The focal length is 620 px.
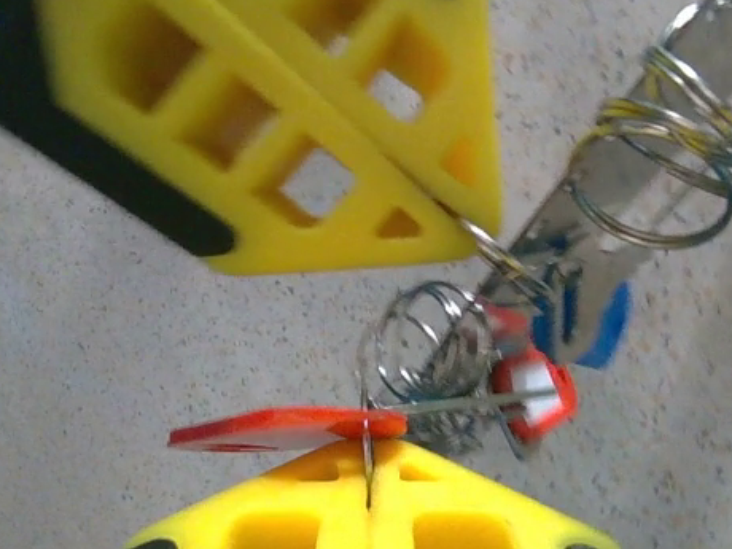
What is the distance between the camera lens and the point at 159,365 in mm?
389

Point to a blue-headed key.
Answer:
(603,320)

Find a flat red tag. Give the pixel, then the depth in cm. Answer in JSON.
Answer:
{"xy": [277, 428], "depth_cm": 8.3}

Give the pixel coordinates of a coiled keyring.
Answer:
(430, 338)

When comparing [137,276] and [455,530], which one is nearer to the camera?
[455,530]

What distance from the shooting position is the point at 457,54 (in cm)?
7.7

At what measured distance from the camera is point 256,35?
69 millimetres

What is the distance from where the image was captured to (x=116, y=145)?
6.8 centimetres

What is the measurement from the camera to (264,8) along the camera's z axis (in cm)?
6.8

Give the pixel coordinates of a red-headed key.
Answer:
(540, 401)

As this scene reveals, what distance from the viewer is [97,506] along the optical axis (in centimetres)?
44.6

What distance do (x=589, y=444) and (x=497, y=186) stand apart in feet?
0.609

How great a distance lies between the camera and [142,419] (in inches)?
15.95

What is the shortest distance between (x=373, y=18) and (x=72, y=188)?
412 millimetres

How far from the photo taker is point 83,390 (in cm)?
44.3

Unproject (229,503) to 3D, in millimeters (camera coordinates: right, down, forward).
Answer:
(-16, 27, 73)

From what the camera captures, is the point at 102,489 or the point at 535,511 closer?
the point at 535,511

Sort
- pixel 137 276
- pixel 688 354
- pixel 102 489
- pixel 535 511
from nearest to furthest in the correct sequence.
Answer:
pixel 535 511 < pixel 688 354 < pixel 137 276 < pixel 102 489

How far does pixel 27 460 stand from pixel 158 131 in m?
0.528

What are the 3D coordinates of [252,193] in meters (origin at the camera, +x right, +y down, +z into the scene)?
(-0.014, -0.010, 0.074)

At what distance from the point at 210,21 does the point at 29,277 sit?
475mm
